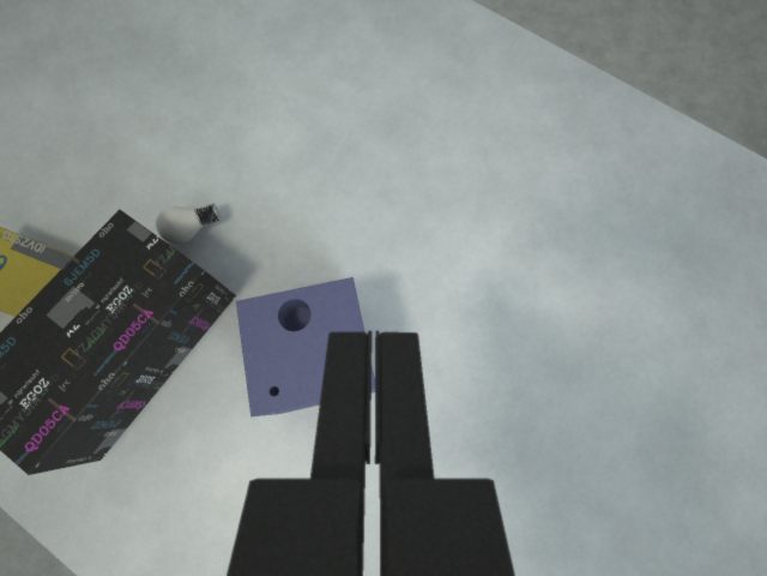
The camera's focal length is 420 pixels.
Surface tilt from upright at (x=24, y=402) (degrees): 90°
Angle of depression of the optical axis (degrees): 74°
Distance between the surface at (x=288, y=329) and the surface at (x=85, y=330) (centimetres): 11.4cm
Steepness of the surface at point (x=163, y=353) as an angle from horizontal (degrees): 90°
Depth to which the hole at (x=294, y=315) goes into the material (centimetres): 2.0cm
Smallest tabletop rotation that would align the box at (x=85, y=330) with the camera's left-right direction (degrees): 55°
